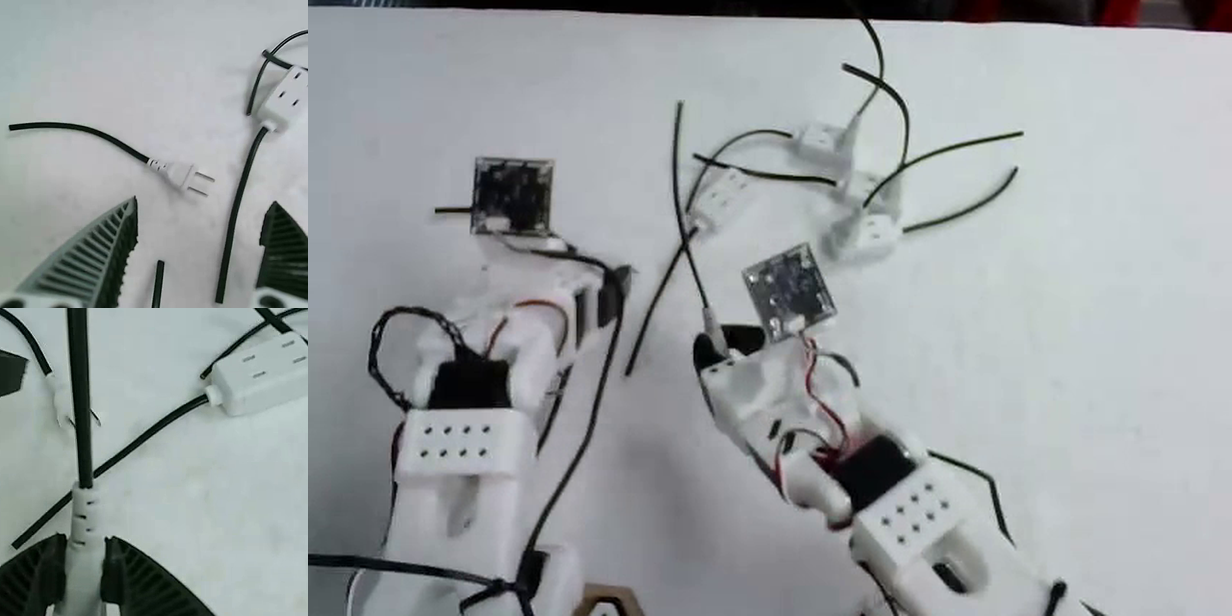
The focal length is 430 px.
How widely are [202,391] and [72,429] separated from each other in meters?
0.079

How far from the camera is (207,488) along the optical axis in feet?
0.748

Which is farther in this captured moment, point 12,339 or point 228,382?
point 12,339

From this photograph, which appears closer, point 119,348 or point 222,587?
point 222,587

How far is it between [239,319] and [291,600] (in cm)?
17.8

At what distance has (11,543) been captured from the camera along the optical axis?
0.703 feet

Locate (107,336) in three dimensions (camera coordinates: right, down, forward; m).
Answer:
(-0.031, -0.082, 0.290)

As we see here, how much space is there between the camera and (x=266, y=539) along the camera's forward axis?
0.213 m

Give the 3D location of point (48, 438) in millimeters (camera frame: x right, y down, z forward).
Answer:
(-61, -14, 248)

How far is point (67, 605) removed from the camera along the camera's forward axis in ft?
0.408

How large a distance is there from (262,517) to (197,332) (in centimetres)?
13.1

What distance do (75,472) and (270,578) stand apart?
11.2 cm

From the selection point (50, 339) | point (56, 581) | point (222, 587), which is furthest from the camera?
point (50, 339)

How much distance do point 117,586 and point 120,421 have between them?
147 mm

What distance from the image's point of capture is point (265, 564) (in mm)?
206

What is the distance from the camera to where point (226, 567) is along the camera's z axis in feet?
0.675

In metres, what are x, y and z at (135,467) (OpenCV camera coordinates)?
(-0.010, 0.003, 0.236)

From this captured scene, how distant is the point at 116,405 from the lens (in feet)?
0.849

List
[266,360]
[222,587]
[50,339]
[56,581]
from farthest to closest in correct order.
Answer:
[50,339] → [266,360] → [222,587] → [56,581]

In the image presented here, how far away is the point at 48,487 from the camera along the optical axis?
0.231 meters

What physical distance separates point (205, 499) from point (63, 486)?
0.246 ft

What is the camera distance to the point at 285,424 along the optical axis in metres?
0.247

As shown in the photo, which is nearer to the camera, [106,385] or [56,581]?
[56,581]
